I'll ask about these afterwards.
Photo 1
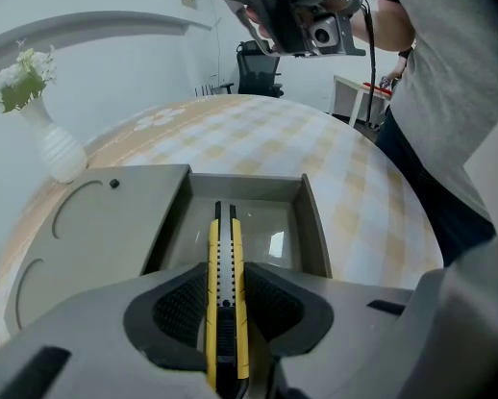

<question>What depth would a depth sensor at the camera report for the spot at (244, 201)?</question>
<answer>Around 15.4 cm.</answer>
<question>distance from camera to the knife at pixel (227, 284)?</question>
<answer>Around 9.7 cm.</answer>
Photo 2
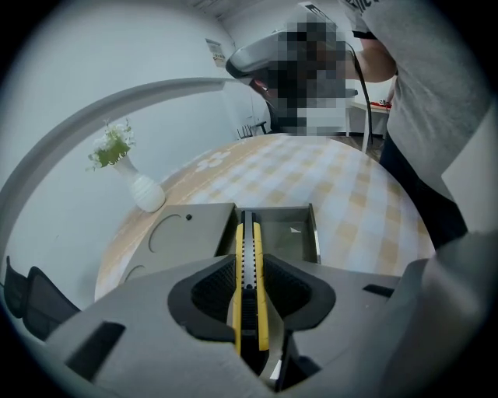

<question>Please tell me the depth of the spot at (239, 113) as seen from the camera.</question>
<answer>Around 201.2 cm.</answer>
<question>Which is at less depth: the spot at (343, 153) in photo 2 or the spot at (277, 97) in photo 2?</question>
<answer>The spot at (277, 97) in photo 2.</answer>
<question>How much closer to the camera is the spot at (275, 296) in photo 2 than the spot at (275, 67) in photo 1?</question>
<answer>121.9 cm.</answer>
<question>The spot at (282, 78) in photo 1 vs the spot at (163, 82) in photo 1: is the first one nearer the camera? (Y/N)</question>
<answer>N.</answer>
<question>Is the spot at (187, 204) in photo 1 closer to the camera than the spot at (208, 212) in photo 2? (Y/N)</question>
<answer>Y.</answer>
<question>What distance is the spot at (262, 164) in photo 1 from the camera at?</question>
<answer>Around 20.5 cm.</answer>
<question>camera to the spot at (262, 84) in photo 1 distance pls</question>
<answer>Around 142.3 cm.</answer>
